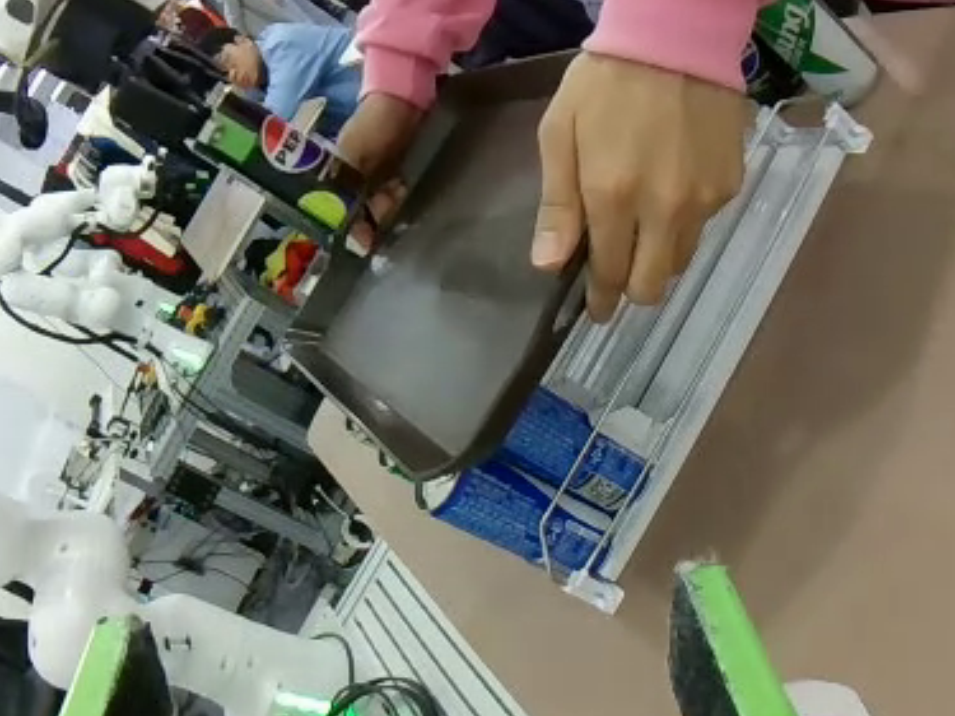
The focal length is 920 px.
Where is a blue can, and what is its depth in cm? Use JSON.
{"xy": [546, 439], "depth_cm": 57.3}
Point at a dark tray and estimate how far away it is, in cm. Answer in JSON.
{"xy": [434, 335], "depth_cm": 65.2}
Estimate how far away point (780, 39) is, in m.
0.608
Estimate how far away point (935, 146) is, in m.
0.550
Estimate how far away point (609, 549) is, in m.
0.611
